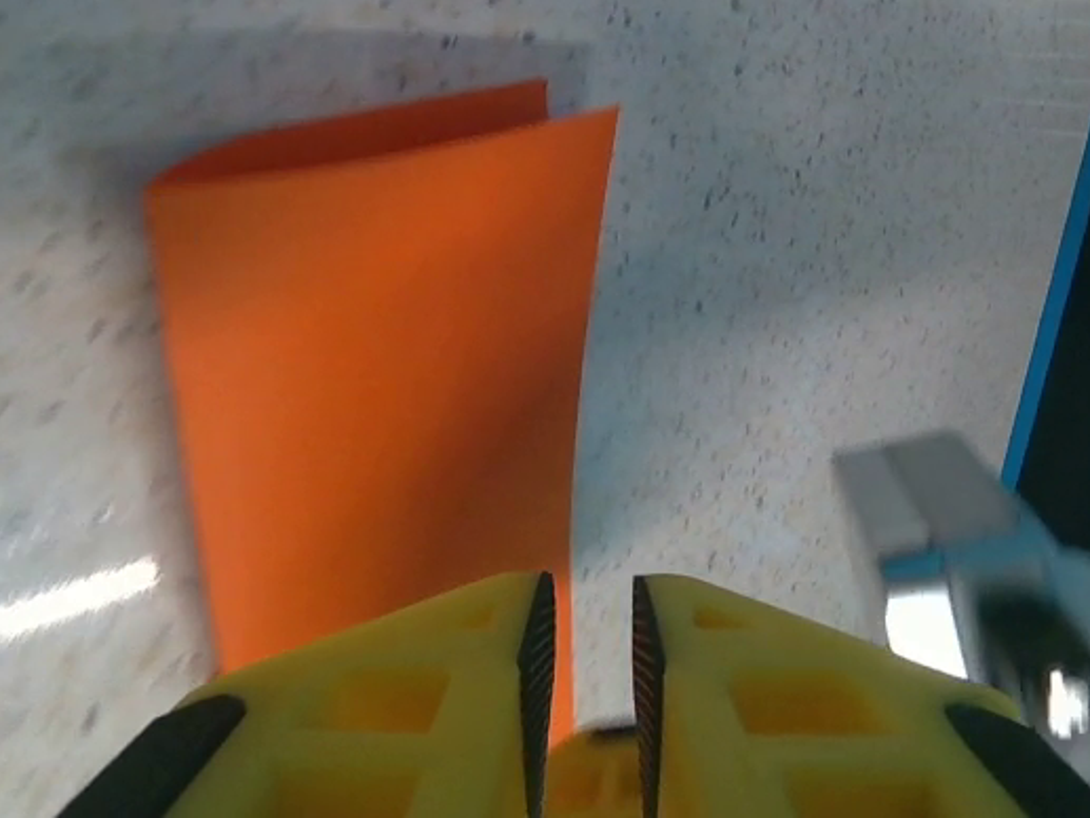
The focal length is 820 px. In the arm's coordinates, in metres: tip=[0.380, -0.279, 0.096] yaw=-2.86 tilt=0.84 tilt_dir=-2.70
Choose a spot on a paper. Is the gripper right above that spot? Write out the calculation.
Paper: pixel (384, 355)
Spot straight below the gripper: (258, 398)
Offset right in the picture: about 0.026 m
Offset up in the picture: about 0.001 m
Picture right, in the arm's axes = (cos(yaw), sin(yaw)) = (cos(-2.86), sin(-2.86)) = (-0.961, -0.278)
Picture up, in the arm's axes = (-sin(yaw), cos(yaw)) = (0.278, -0.961)
Move = offset right * picture right + offset up * picture up = 0.026 * (-0.961, -0.278) + 0.001 * (0.278, -0.961) = (-0.025, -0.008) m
Target = tip + move = (0.380, -0.279) + (-0.025, -0.008) = (0.355, -0.287) m
Distance to move = sqrt((-0.025)^2 + (-0.008)^2) = 0.026 m
Lined up (within 0.02 m)? 0.026 >= 0.02, so no
